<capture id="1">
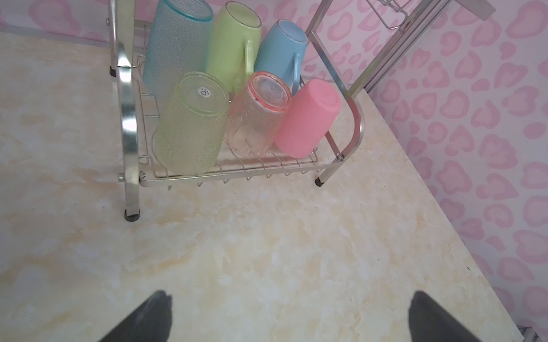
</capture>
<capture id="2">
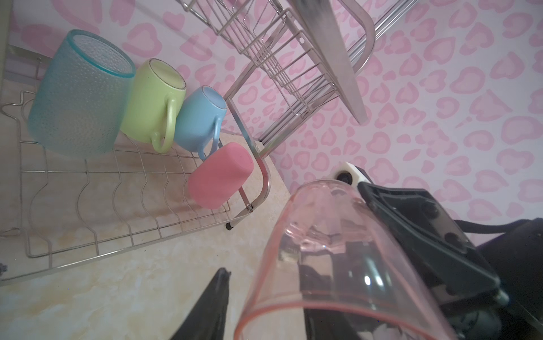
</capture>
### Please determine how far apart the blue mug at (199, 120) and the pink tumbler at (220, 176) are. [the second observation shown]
Straight line: 0.11 m.

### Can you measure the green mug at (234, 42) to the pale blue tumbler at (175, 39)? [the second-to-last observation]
0.09 m

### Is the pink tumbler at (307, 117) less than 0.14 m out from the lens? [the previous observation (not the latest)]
no

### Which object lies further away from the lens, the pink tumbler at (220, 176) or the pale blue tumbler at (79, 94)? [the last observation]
Probably the pink tumbler.

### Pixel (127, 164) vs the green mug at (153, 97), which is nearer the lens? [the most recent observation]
The green mug at (153, 97) is closer.

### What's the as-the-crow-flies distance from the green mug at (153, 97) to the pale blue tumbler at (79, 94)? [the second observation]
It's about 0.09 m.

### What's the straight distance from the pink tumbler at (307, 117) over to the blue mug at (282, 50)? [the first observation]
roughly 0.12 m

